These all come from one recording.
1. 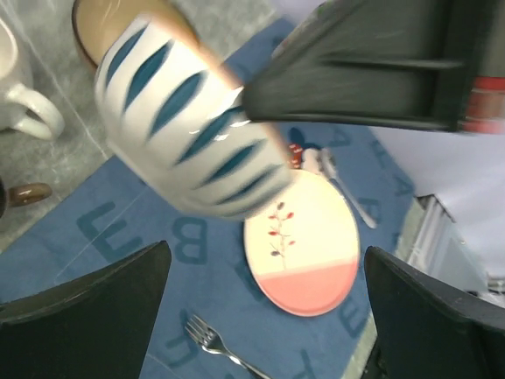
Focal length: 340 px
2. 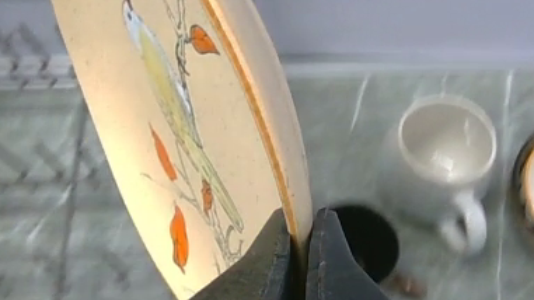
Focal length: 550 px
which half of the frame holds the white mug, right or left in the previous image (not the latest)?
Left
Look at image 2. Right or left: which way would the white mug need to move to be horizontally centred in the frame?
Left
